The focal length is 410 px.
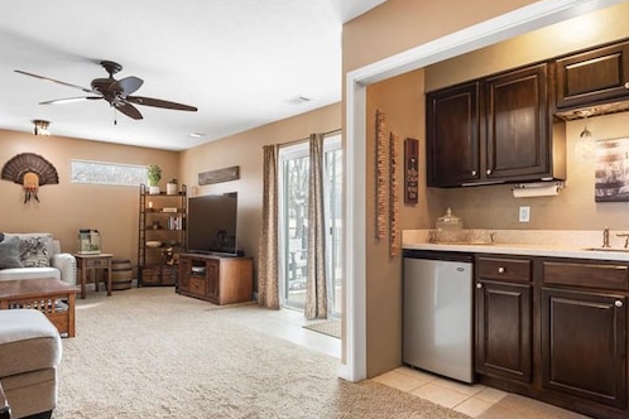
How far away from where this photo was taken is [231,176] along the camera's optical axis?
6627 mm

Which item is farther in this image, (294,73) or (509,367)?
(294,73)

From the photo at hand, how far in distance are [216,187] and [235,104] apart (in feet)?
7.67

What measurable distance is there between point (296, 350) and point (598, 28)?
3.29 meters

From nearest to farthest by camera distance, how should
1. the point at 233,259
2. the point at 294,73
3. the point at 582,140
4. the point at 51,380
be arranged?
the point at 51,380 < the point at 582,140 < the point at 294,73 < the point at 233,259

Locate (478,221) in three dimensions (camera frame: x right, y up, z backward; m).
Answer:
(1.40, -0.11, -3.44)

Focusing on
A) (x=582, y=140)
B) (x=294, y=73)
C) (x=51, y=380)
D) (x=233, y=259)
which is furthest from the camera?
(x=233, y=259)

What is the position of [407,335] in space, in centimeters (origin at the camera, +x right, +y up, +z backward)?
(72, -98, -312)

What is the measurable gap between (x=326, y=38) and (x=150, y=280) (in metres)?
5.48

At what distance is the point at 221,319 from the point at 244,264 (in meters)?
1.27

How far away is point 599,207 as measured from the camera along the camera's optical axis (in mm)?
2753

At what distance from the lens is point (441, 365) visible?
9.49 feet

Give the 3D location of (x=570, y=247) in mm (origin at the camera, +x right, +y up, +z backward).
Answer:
(1777, -270, -2767)

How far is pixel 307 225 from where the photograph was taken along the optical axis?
5.17 metres

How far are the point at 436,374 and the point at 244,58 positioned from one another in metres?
3.03

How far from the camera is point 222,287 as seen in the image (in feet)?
18.5

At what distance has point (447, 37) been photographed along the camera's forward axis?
7.62ft

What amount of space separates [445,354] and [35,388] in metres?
2.54

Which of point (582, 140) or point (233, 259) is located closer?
point (582, 140)

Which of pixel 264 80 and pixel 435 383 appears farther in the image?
pixel 264 80

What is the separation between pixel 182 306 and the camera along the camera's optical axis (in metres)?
5.54

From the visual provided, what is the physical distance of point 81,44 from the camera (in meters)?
3.37

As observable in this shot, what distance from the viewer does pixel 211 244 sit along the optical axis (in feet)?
20.7
